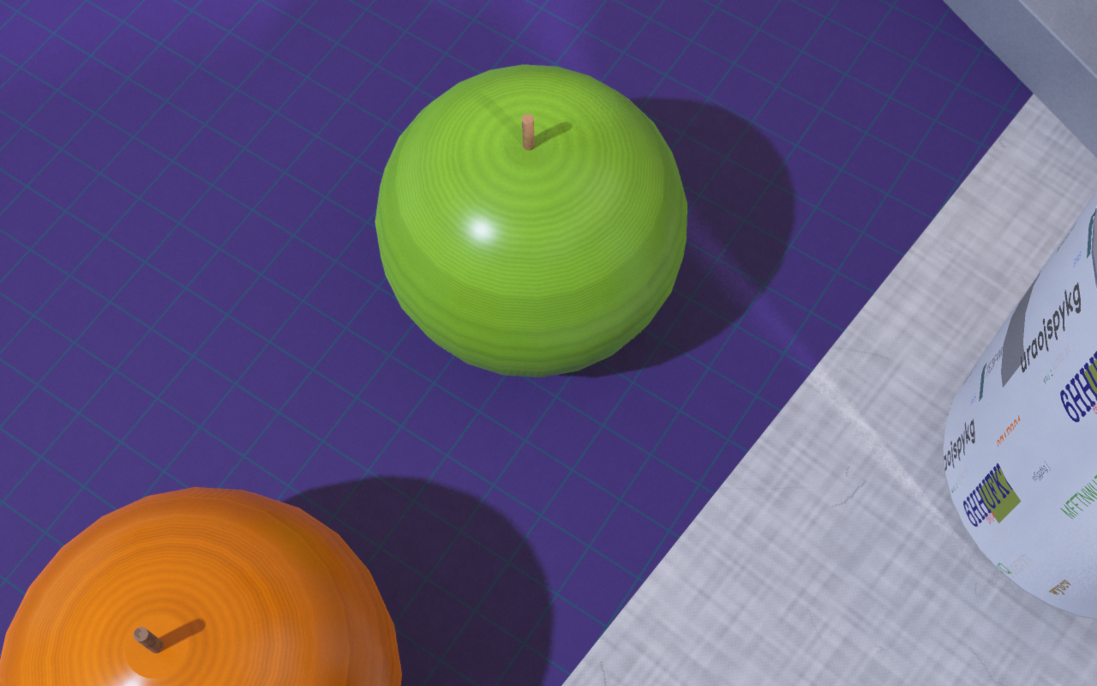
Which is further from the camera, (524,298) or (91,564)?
(524,298)

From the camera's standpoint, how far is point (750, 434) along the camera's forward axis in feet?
1.101

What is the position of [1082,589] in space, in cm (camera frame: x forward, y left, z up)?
(29.7, -11.5, -5.3)

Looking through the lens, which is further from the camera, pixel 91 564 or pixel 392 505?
pixel 392 505

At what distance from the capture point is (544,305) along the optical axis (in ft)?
0.960

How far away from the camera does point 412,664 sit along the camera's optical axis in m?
0.314

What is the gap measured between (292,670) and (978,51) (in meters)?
0.254

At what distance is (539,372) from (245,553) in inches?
3.34

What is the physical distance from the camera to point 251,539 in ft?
0.849

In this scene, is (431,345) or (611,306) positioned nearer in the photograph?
(611,306)

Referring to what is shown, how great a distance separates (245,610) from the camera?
24.8 centimetres

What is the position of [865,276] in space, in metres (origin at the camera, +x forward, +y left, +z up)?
(0.353, -0.081, 0.017)

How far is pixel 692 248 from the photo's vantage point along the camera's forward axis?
35.7 centimetres

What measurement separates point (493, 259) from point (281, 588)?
8.1cm

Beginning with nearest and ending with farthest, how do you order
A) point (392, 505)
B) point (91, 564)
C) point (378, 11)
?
point (91, 564), point (392, 505), point (378, 11)

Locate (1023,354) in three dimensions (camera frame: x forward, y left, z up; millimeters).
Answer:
(271, -93, -2)

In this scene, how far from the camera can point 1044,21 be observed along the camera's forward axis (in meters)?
0.356

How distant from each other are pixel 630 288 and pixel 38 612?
5.33 inches

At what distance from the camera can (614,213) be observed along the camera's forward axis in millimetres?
291

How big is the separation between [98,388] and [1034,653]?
232mm

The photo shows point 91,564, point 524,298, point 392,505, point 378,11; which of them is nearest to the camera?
point 91,564

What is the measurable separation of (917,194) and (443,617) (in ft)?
0.542

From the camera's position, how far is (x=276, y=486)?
0.331 m
